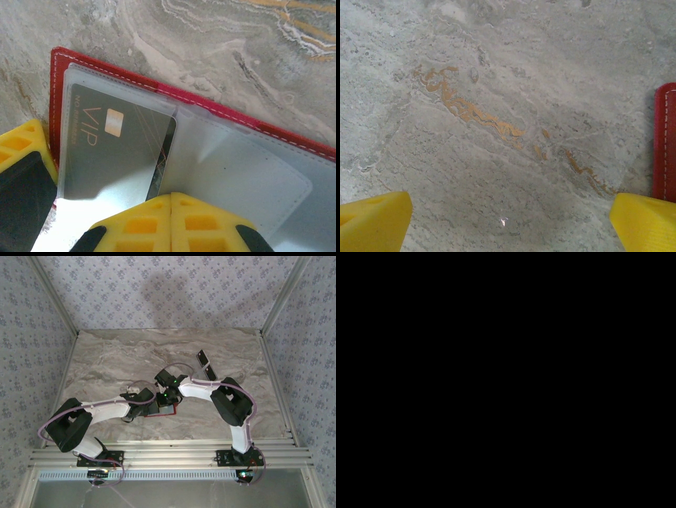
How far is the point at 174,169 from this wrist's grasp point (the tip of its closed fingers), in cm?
1.5

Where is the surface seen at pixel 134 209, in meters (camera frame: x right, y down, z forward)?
(-0.013, 0.031, 0.076)

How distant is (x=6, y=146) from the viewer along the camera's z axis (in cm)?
9.6

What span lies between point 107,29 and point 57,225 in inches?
5.41

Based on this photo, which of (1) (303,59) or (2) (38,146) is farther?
(2) (38,146)

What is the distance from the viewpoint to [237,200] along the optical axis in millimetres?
91

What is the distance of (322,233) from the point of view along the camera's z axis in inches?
3.23

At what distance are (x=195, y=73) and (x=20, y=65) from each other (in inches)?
4.23

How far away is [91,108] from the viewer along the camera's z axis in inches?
4.05

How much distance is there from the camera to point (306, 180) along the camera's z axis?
78mm

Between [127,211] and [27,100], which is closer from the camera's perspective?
[127,211]

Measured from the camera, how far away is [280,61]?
71mm

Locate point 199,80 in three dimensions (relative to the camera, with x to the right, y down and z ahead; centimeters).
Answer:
(1.3, -1.8, 8.3)

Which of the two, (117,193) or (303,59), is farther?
(117,193)

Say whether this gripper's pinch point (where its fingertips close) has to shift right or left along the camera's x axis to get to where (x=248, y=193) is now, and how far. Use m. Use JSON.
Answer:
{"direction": "right", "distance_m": 0.033}

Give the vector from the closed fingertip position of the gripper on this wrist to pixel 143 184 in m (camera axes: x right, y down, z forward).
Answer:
(-0.014, -0.006, 0.012)

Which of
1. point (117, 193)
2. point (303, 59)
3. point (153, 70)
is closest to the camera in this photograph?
point (303, 59)

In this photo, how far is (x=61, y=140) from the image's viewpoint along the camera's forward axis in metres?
0.119

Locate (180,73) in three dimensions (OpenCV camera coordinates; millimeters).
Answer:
(5, -22, 85)

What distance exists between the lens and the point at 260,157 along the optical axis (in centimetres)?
8.2

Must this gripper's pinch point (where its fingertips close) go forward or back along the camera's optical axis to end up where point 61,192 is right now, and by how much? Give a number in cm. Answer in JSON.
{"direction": "forward", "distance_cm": 3.6}

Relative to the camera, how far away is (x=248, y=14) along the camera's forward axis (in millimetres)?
71

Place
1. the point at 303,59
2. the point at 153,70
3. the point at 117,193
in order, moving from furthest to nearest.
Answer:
the point at 117,193 → the point at 153,70 → the point at 303,59

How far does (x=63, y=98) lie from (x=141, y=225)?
7.8 cm

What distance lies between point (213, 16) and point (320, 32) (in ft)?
0.116

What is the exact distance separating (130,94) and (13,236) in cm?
8.1

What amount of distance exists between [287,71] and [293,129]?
21 mm
